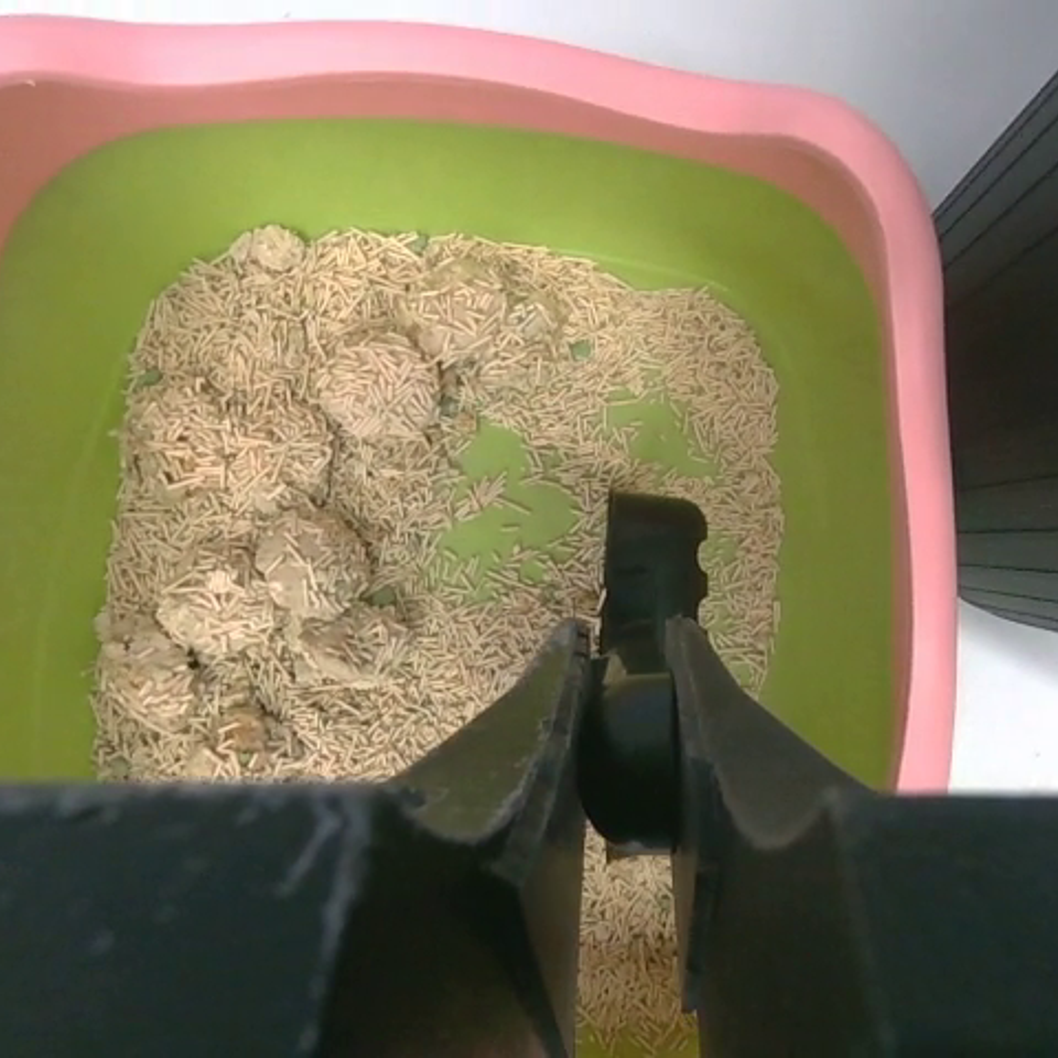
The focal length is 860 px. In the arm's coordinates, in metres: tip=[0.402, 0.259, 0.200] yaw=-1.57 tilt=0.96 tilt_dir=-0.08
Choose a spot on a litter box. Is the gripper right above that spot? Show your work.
Litter box: at (102, 153)
Spot straight below the gripper: (604, 625)
Offset right in the picture ≈ -0.137 m
Offset up in the picture ≈ 0.129 m
Picture right, in the arm's axes = (cos(yaw), sin(yaw)) = (cos(-1.57), sin(-1.57)) = (0.001, -1.000)
Picture up, in the arm's axes = (-sin(yaw), cos(yaw)) = (1.000, 0.001)
Move = offset right * picture right + offset up * picture up = -0.137 * (0.001, -1.000) + 0.129 * (1.000, 0.001) = (0.129, 0.137) m
New position = tip + move = (0.402, 0.259) + (0.129, 0.137) = (0.531, 0.396) m
Distance to move = sqrt(0.129^2 + 0.137^2) = 0.188 m
Lined up (within 0.02 m)? 0.188 >= 0.02, so no
